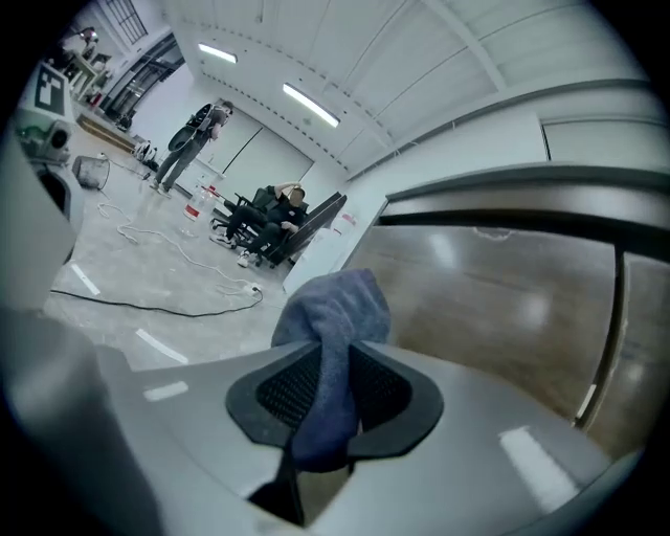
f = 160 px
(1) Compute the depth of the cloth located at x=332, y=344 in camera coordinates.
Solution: About 9.7cm
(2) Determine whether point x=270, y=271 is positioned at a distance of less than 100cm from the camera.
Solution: No
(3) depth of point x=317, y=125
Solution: About 263.5cm
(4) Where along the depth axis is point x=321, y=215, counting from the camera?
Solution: About 250.9cm
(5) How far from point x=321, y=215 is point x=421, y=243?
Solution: About 247.0cm
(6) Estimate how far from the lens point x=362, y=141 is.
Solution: About 250.3cm
